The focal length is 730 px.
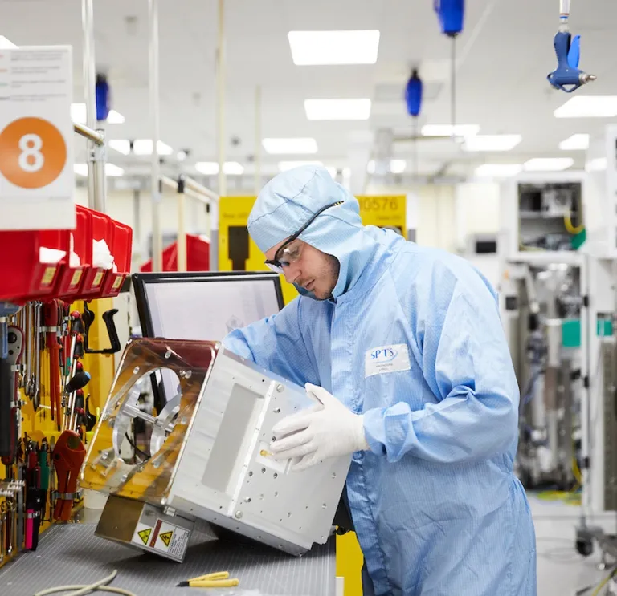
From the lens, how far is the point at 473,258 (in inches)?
328

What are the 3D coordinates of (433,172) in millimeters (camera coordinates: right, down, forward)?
(2062, -2068, 12008)

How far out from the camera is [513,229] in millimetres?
5031

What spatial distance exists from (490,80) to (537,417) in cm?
318

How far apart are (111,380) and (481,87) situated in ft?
18.7

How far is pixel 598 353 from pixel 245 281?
111 inches

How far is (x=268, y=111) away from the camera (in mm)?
7914

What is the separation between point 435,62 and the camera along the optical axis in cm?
605

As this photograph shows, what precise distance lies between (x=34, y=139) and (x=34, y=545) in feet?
3.39

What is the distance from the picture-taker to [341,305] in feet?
5.82

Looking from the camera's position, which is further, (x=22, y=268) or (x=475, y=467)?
(x=475, y=467)

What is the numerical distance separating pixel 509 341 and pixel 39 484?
4180mm

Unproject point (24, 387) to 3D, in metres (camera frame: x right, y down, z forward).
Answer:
(-0.66, 0.21, 1.69)

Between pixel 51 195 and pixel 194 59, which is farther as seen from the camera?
pixel 194 59

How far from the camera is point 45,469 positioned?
1828mm

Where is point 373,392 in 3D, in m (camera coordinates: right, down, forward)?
(0.15, 0.22, 1.68)

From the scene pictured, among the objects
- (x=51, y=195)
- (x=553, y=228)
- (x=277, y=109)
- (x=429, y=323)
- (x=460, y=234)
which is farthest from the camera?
(x=460, y=234)

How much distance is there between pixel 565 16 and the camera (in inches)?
78.3

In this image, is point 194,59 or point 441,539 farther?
point 194,59

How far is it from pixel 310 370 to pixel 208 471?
23.8 inches

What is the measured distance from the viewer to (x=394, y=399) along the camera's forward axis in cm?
166

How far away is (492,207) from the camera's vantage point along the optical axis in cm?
1148

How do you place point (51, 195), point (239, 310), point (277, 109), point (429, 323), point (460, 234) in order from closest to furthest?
point (51, 195) < point (429, 323) < point (239, 310) < point (277, 109) < point (460, 234)
